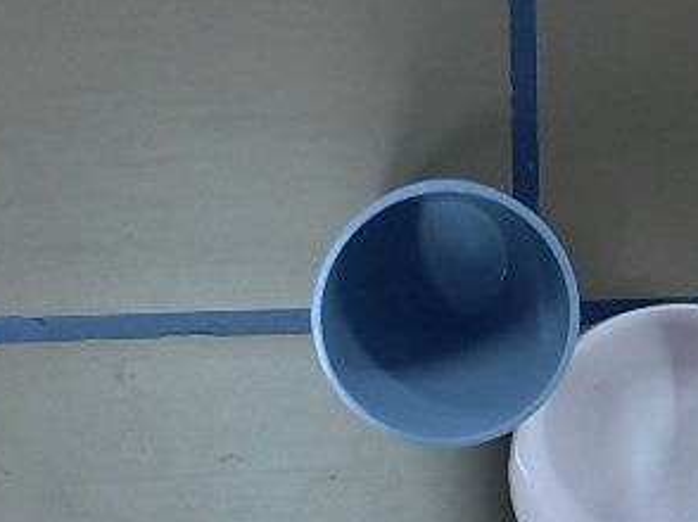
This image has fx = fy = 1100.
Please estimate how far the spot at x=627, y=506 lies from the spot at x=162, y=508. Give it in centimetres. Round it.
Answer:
17 centimeters
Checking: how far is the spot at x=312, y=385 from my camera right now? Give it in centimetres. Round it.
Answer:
40 centimeters
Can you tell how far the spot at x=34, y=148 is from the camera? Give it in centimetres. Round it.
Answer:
39 centimeters
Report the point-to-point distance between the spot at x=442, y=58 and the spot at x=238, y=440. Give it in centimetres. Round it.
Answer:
16 centimeters
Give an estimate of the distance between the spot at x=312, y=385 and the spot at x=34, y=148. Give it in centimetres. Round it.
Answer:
13 centimeters
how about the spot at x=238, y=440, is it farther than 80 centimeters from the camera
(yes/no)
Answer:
No
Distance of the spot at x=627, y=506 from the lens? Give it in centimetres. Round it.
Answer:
40 centimeters
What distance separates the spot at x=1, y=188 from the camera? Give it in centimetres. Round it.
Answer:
39 centimeters
